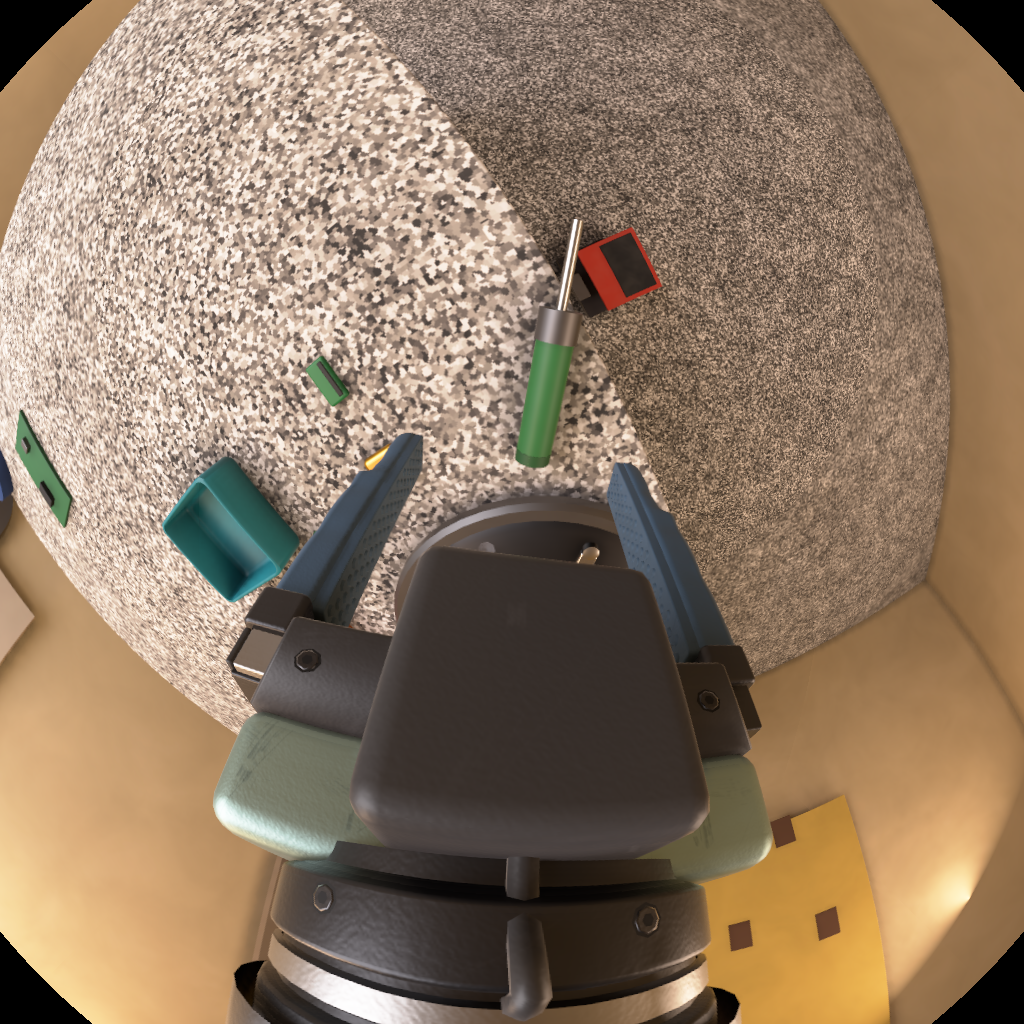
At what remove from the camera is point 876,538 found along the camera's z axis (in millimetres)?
1205

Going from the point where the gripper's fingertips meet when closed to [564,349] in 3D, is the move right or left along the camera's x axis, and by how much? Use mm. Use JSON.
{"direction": "right", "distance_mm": 28}

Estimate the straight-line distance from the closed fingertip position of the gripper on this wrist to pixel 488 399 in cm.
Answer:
11.2

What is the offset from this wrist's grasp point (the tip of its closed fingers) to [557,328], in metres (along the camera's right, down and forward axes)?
(0.024, -0.085, 0.043)

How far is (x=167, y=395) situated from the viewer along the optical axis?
0.256 metres

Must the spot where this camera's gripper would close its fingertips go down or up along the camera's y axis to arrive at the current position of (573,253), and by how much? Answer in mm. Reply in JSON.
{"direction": "up", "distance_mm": 128}

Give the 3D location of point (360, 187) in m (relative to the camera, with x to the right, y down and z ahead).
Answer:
(-0.097, -0.207, 0.182)

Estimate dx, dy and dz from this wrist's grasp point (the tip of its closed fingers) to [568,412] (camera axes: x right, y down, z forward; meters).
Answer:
(0.036, -0.048, 0.098)

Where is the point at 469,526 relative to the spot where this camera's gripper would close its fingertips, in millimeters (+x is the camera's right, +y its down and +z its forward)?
(-34, 31, 125)

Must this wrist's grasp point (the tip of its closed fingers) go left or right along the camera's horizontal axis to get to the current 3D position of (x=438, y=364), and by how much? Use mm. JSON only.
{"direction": "left", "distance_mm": 51}

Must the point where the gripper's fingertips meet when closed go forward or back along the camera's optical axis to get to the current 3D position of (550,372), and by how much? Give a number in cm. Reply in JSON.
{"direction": "forward", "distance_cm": 6.0}

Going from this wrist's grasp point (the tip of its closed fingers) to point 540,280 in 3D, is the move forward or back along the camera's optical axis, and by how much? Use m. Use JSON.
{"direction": "forward", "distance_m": 0.051}

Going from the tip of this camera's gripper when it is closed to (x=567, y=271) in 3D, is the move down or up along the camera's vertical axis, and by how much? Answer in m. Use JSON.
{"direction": "up", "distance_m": 0.119}

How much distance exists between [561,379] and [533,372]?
18mm

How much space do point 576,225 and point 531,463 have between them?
0.504 ft

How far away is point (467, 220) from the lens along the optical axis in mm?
198

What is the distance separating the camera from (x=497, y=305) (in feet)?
0.747

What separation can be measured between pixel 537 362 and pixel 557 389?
0.068ft

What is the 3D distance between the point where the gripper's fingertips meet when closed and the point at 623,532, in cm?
5.4

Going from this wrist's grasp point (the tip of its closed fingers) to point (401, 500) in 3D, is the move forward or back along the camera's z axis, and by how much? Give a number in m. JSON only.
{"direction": "back", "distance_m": 0.029}
